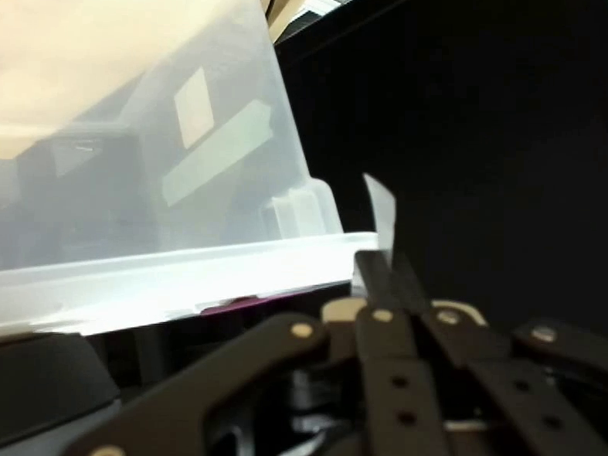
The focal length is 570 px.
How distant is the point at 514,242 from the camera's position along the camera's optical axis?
1.791ft

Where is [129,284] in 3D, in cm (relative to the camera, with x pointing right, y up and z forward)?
(-5.6, -1.8, 18.1)

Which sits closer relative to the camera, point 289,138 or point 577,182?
point 289,138

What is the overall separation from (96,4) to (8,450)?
21.3cm

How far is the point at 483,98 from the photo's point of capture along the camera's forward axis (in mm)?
559

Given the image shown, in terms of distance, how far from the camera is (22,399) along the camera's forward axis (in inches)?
5.96

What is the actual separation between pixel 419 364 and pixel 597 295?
466 millimetres

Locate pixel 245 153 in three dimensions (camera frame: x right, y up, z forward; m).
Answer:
(-0.030, 0.038, 0.286)

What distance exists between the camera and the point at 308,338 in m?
0.116

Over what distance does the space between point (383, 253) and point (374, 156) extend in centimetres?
48.1

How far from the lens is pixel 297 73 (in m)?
0.696

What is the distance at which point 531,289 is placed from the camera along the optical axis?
0.537 meters

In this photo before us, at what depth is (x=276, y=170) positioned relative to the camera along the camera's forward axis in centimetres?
27.1

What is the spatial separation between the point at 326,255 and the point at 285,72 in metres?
0.523

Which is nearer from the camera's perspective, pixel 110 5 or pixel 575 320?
pixel 110 5

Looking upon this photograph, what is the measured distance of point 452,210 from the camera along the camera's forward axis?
1.910ft

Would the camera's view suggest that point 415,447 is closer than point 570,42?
Yes

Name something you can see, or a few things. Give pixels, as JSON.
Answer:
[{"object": "pale strip", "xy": [384, 216]}]
